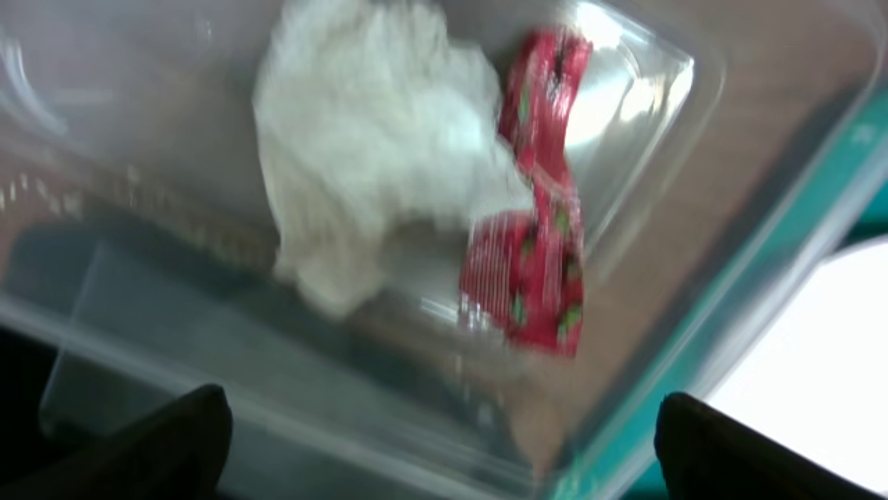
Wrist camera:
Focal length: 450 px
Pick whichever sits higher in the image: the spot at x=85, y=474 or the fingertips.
the fingertips
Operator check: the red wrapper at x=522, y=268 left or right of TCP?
right
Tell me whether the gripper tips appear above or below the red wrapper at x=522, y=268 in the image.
below
